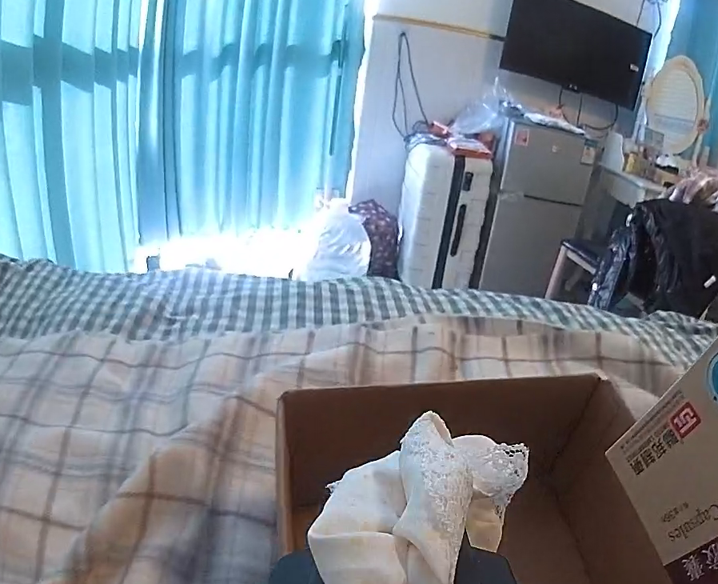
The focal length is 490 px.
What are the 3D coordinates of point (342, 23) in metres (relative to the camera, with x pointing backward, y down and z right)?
(-1.996, -1.227, -0.089)

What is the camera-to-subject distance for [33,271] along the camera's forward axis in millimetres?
559

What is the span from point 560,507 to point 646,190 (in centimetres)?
192.9

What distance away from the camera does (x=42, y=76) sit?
1.05m

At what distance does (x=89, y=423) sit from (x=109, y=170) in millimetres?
1528

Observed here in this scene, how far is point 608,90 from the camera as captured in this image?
2003mm

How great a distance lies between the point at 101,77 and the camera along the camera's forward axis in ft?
4.61

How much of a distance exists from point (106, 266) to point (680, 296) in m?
1.91

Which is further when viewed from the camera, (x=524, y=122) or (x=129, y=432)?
(x=524, y=122)

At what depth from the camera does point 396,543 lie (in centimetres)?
7.8

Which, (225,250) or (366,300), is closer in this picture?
(366,300)

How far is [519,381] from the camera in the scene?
11.52 inches

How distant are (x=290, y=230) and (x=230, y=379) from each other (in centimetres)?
199.2

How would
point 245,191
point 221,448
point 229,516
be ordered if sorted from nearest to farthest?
point 229,516 < point 221,448 < point 245,191

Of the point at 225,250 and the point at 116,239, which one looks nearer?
the point at 116,239

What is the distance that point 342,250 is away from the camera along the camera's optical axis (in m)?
1.66

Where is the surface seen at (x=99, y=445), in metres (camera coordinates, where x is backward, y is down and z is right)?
(-0.331, 0.109, -0.204)

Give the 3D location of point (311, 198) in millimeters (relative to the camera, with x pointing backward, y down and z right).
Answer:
(-2333, -455, -228)

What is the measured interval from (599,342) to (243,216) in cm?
206.4

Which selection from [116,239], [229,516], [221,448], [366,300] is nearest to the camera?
[229,516]

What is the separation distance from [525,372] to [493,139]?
5.393 ft

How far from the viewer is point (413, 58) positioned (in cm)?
198.7

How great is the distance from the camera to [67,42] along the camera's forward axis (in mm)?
1136
